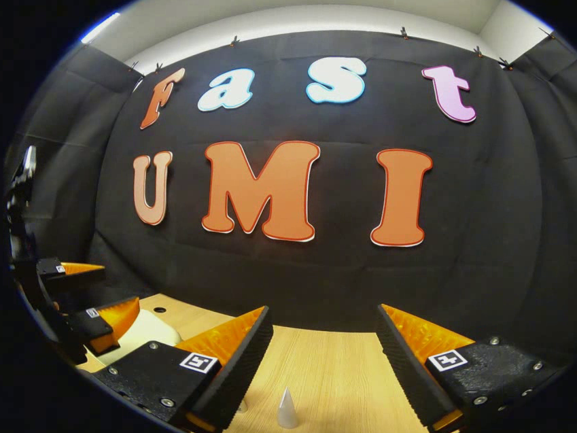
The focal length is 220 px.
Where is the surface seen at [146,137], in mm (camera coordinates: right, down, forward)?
(-578, -361, 711)

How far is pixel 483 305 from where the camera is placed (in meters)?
0.47

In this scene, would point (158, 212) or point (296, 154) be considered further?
point (158, 212)

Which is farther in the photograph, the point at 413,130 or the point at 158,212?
the point at 158,212

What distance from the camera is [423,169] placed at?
49.0 cm

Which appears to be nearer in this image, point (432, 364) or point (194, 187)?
point (432, 364)

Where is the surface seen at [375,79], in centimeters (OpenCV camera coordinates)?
(23.2, -45.5, 49.9)

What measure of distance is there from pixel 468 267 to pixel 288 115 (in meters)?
0.72

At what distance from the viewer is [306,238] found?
0.57 m

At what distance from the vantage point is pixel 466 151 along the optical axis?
0.46 metres

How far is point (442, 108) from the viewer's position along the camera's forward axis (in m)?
0.46

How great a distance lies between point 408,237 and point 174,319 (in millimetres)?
830

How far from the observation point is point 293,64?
0.56m

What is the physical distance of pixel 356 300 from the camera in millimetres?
568

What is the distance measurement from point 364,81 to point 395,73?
111 mm

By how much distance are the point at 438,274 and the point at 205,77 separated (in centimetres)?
107.7

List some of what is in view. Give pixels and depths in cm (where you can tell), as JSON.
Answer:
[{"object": "small white cone-capped product", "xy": [287, 409]}, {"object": "wooden table", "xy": [345, 370], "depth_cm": 45.1}]

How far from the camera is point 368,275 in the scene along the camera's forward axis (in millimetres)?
550
